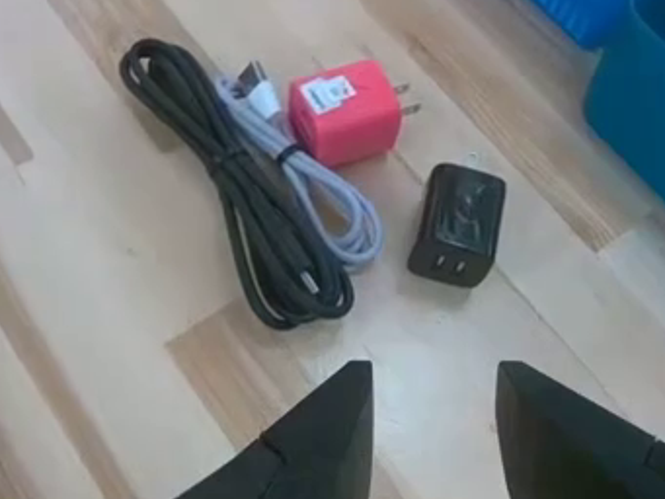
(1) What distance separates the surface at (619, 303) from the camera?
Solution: approx. 27.2cm
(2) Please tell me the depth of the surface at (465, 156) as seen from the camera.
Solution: approx. 29.9cm
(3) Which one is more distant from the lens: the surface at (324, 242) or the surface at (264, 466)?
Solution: the surface at (324, 242)
